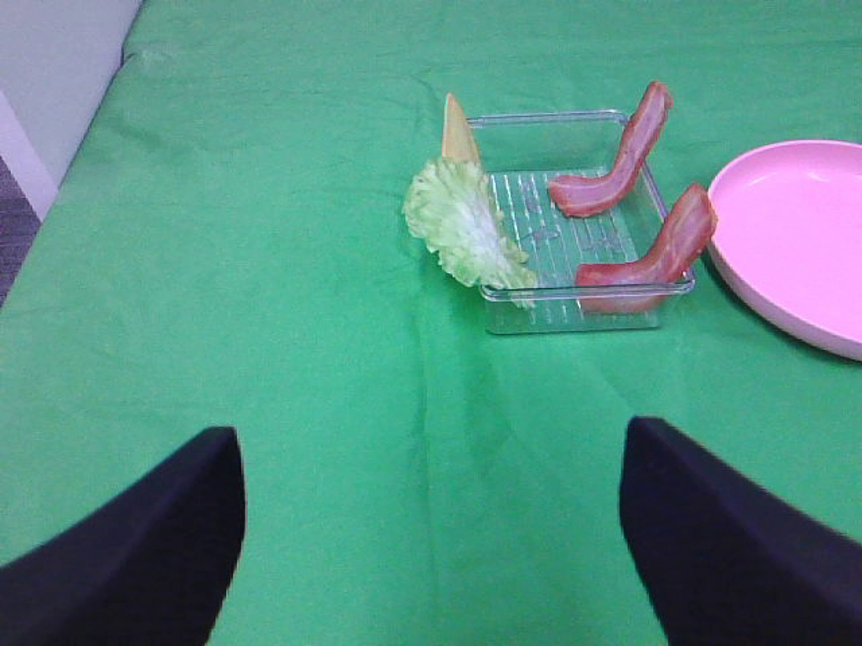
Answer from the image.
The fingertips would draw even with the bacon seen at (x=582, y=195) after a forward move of 42.0 centimetres.
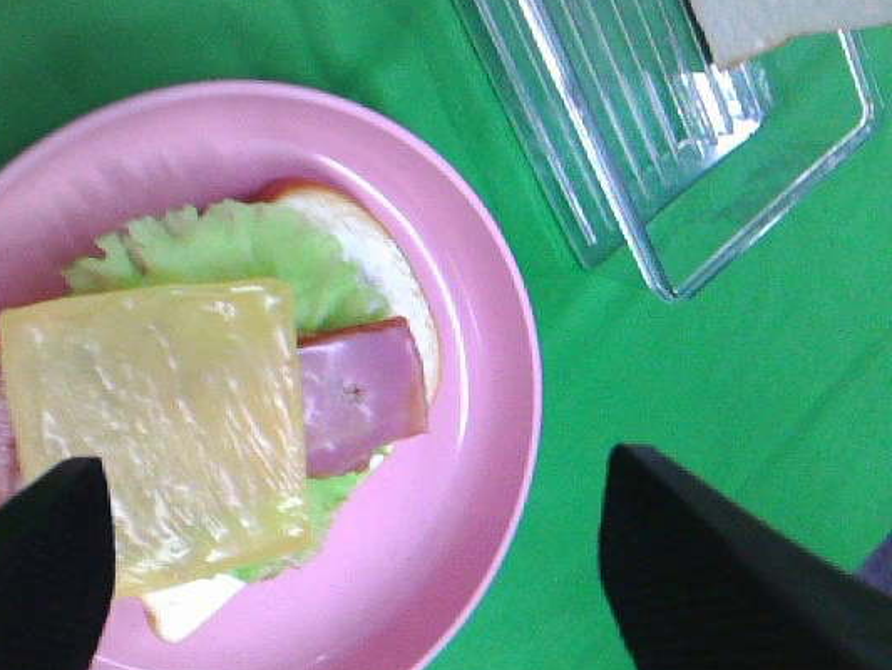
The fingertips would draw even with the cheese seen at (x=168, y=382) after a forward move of 11.2 centimetres.
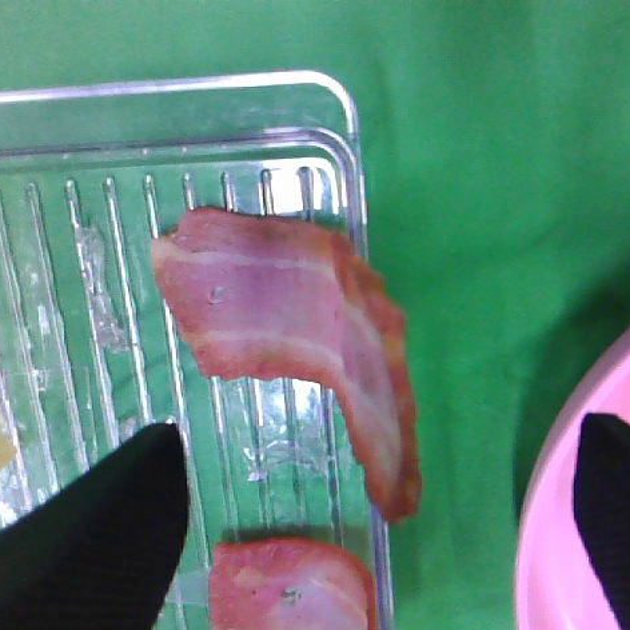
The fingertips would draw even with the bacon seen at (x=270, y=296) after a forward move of 7.2 centimetres.
